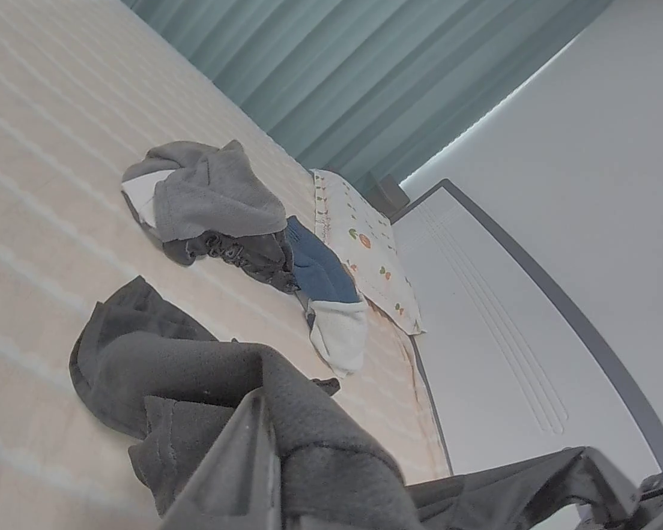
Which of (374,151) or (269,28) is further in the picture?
(374,151)

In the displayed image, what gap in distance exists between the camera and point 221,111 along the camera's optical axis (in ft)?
3.092

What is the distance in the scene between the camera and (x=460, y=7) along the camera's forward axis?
1.207 metres

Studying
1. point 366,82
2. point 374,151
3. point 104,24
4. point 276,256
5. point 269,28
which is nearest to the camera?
point 276,256

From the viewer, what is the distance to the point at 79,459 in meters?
0.173

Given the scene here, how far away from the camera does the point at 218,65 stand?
128.2 cm

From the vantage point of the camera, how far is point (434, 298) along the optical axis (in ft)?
3.318

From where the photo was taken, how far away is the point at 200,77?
3.274 ft

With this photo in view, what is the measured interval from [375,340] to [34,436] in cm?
73.8

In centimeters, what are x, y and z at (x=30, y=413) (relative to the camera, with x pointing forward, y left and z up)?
(15.8, 22.2, -12.3)

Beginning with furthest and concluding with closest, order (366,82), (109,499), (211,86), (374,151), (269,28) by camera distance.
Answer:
(374,151) → (366,82) → (269,28) → (211,86) → (109,499)

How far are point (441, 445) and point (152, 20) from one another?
6.676 ft

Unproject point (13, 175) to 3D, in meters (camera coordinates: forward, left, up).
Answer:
(0.226, 0.349, 0.093)

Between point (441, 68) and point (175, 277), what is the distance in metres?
1.635

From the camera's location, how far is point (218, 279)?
44.9cm

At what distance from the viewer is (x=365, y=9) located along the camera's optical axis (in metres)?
1.197

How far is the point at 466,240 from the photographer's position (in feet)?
3.530

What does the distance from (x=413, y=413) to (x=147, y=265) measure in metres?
0.669

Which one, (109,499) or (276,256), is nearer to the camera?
(109,499)

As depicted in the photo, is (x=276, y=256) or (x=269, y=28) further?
(x=269, y=28)

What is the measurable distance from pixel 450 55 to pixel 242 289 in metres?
1.595

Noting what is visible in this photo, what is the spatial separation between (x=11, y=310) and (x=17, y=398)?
0.078 metres

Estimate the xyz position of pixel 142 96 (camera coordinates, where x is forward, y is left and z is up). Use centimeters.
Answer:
(55.6, 41.8, 37.8)
